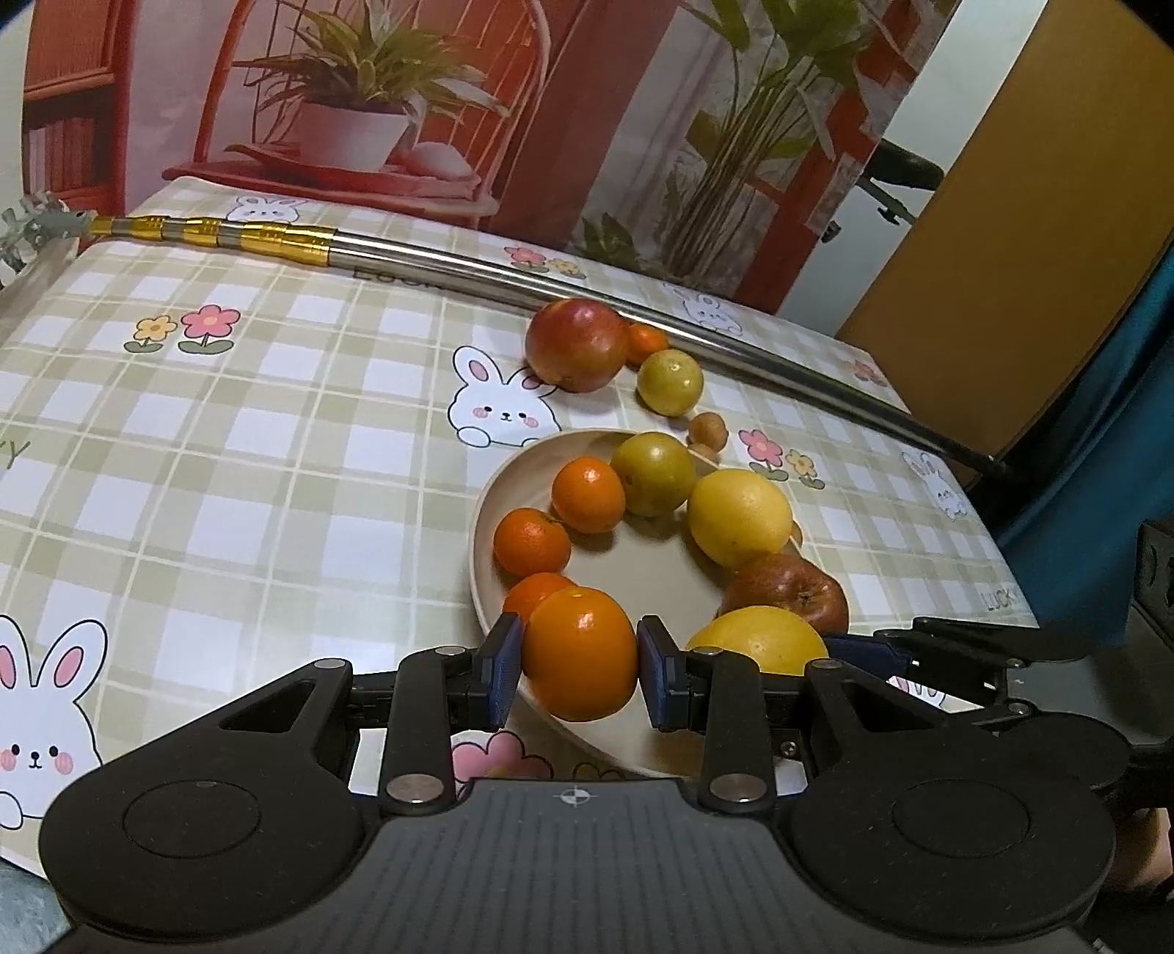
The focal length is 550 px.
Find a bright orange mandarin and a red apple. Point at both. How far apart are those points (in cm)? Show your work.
Bright orange mandarin: pixel (532, 541), depth ≈ 23.2 cm
Red apple: pixel (577, 343), depth ≈ 33.2 cm
Offset across the image ≈ 11.6 cm
Depth offset = 33.2 − 23.2 = 10.0 cm
Total distance = √(offset across the image² + depth offset²) = √(11.6² + 10.0²) = 15.3 cm
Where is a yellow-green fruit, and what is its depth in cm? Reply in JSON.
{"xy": [739, 518], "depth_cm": 27.4}
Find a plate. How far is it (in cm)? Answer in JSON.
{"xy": [646, 564], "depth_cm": 28.8}
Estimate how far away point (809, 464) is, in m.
0.425
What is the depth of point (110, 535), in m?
0.181
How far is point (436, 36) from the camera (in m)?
0.447
